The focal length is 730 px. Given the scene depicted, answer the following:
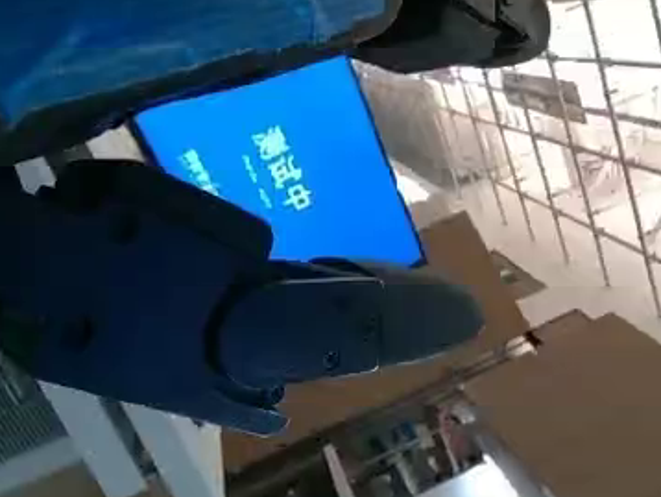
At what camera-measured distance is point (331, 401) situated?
9.911 ft

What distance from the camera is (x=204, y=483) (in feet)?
3.49

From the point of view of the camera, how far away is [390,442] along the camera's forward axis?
3.11 m

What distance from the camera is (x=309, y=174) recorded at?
111.8cm

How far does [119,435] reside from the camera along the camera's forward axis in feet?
3.43

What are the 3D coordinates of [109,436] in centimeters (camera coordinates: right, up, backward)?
(-30.1, -26.0, -103.7)

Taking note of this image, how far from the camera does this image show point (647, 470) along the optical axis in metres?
2.46

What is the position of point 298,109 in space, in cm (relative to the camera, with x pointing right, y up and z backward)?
(-4.6, 20.7, -108.5)

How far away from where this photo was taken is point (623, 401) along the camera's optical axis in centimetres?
275.0

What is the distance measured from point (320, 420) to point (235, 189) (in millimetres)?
2084

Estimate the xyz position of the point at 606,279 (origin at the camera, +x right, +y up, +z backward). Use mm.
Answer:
(1564, -179, -3976)

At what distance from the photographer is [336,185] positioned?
1.14 metres

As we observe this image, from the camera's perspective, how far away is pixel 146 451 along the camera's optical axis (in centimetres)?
105.5
